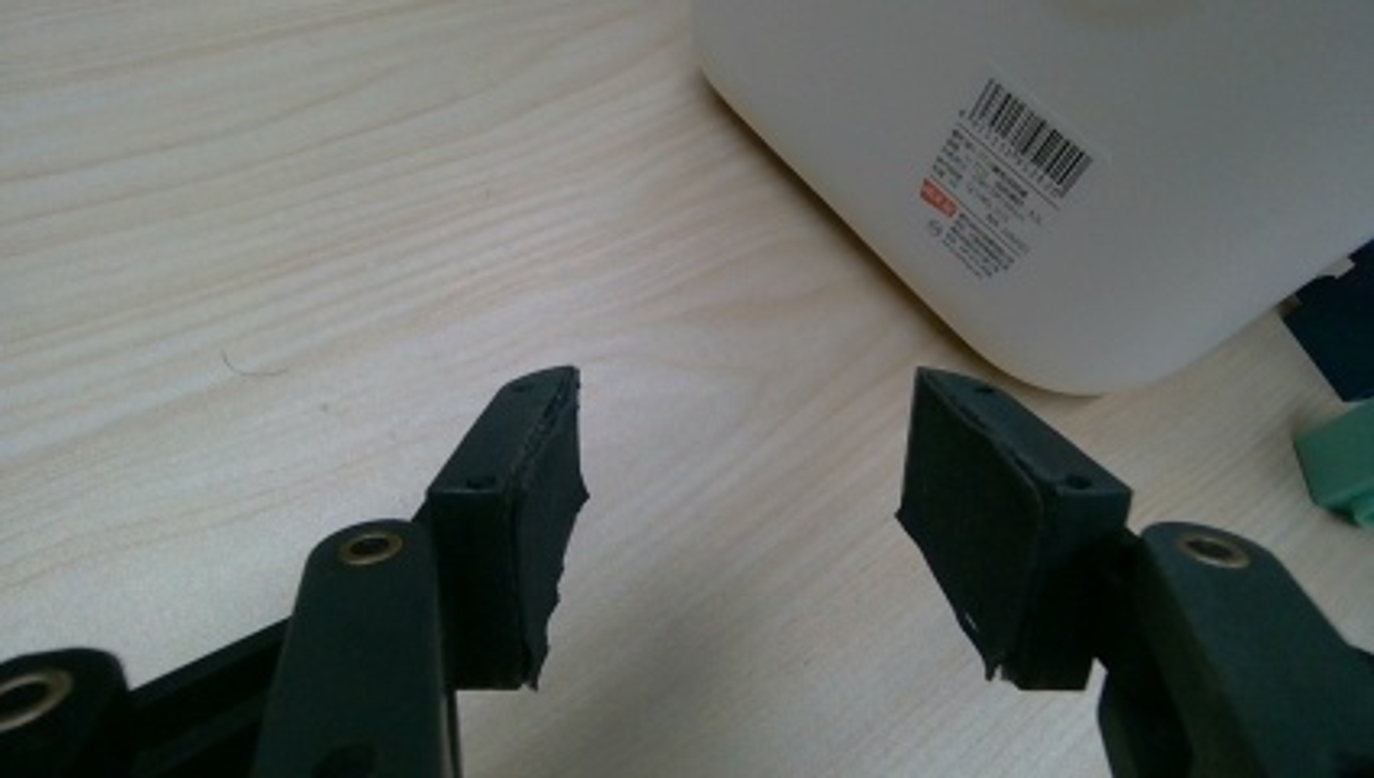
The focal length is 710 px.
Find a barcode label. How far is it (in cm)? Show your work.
Position in the image: (1002, 118)
Edge pixels: (980, 96), (1076, 177)
Span in the image = sqrt((1076 - 980)^2 + (177 - 96)^2) = 126 px
True span: about 2.3 cm
Distance from the camera = focal length * true span / span in the image = 710 * 2.3 / 126 = 13.0 cm
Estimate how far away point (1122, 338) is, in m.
0.143
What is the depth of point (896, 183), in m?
0.158
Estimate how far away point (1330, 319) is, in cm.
19.0
